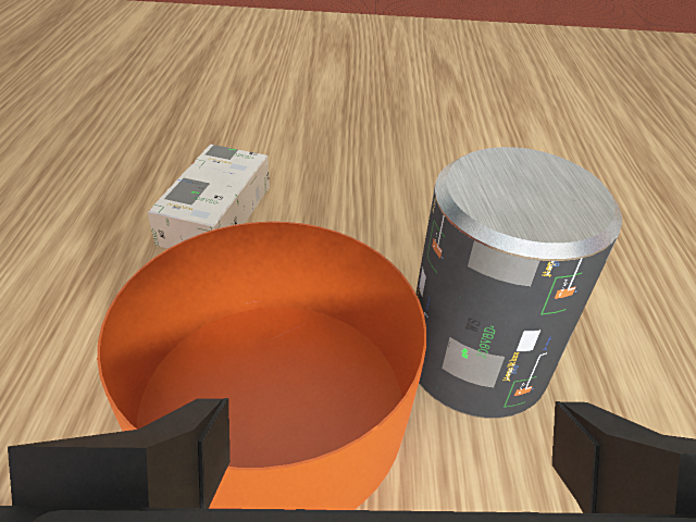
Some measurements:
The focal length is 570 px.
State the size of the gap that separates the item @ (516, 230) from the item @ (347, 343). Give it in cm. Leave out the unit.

0.5

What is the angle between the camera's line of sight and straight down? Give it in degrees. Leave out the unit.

48

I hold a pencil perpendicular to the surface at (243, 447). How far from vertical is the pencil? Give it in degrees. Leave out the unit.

0

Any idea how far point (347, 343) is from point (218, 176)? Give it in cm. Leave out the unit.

14.5

